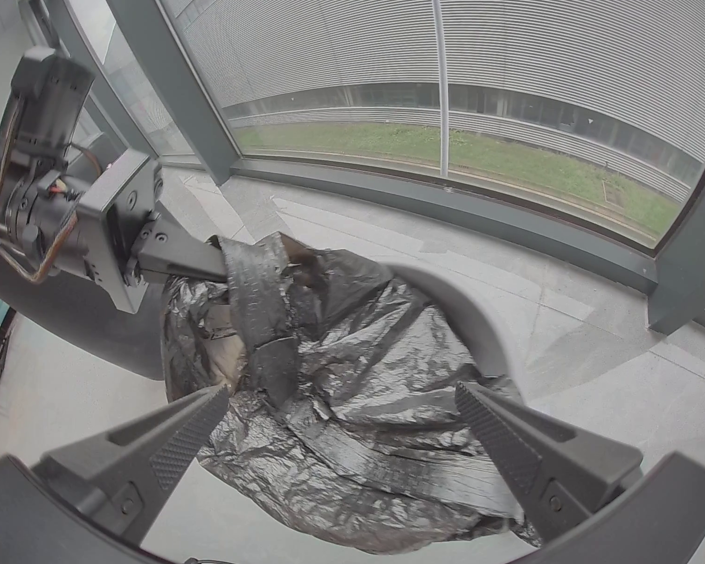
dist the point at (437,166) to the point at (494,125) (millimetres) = 168
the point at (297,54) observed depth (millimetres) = 425
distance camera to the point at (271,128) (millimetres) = 690
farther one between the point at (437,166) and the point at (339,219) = point at (339,219)
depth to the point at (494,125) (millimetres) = 373
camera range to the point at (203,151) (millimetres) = 755
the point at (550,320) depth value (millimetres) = 371
